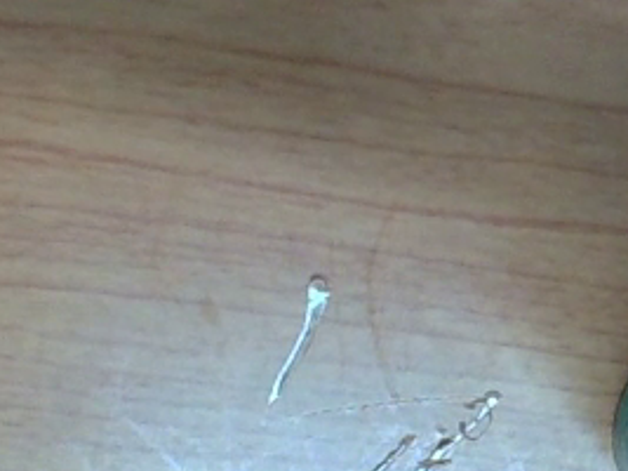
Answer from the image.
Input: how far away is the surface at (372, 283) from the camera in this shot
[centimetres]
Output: 13.1 cm.
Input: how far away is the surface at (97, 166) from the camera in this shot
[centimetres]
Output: 11.8 cm.
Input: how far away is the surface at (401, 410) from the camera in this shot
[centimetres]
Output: 13.8 cm.
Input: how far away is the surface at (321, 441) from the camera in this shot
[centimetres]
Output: 13.7 cm.
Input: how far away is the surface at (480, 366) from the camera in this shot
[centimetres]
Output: 13.8 cm.
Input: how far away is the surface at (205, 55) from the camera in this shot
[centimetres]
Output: 11.7 cm.
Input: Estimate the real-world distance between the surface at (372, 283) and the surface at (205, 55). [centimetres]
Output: 4.0 cm.
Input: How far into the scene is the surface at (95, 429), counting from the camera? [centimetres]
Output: 12.9 cm.
